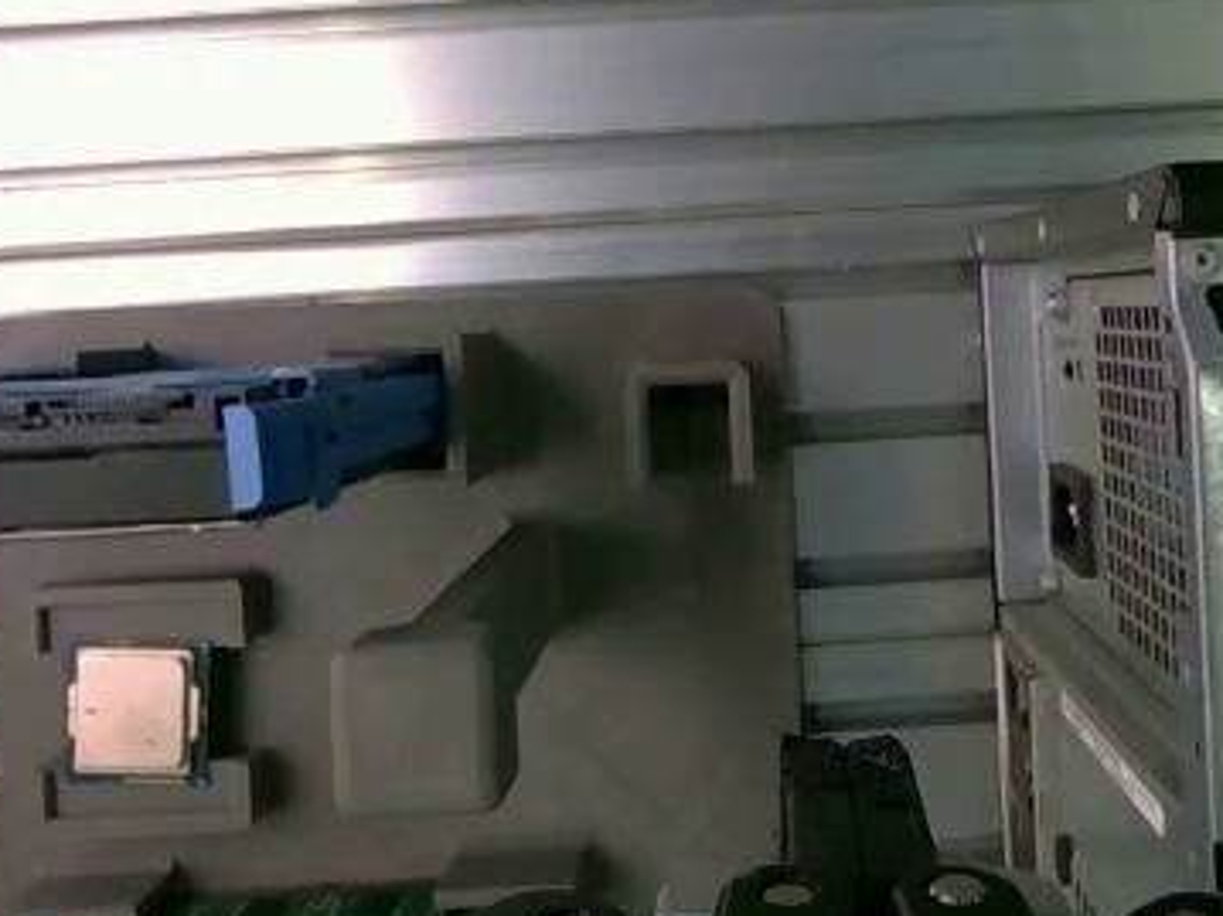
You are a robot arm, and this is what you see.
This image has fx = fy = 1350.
Jaw opening for the square silver chip? Tell me briefly. -> 3.4 centimeters or so.
Camera distance of the square silver chip? Tell me briefly. -> Somewhere near 34.6 centimeters.
